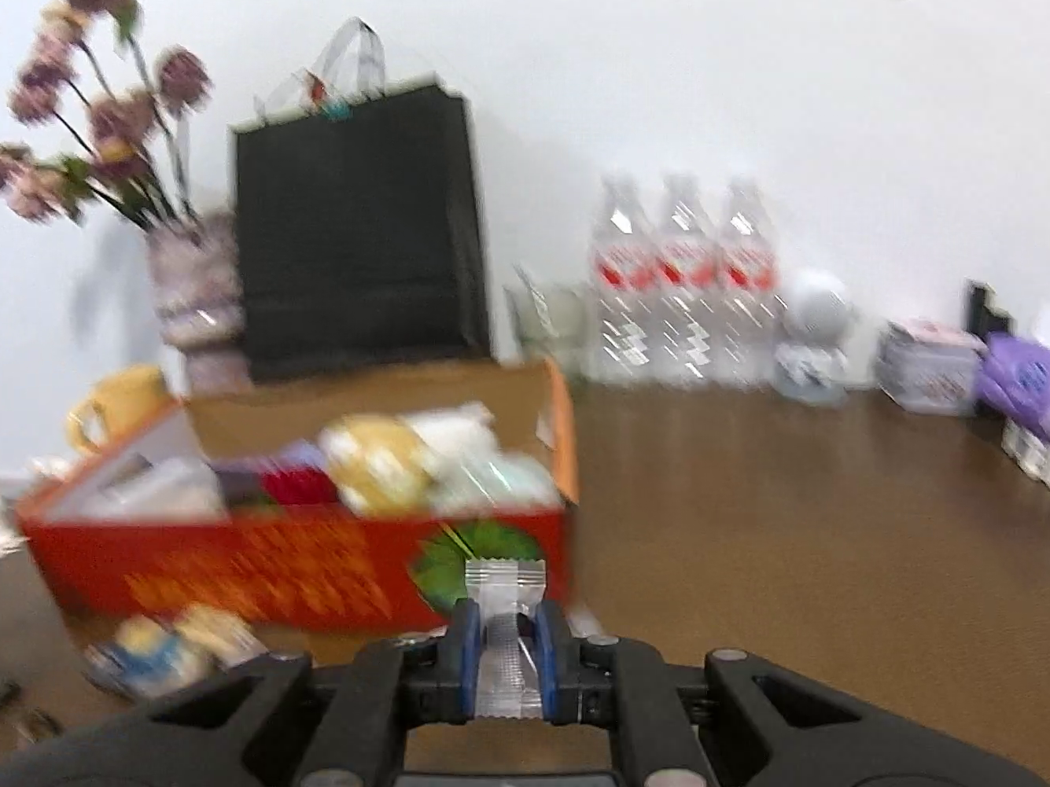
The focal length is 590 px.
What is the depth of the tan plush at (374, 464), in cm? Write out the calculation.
True size ≈ 6.4 cm
Endpoints: (326, 469), (435, 458)
Size in pixels = √((435 − 326)² + (469 − 458)²) = 110 px
Distance = focal length × true size / size in pixels = 590 × 6.4 / 110 = 34.3 cm
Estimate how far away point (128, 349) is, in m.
0.753
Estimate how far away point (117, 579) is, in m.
0.270
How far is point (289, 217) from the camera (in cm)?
52.2
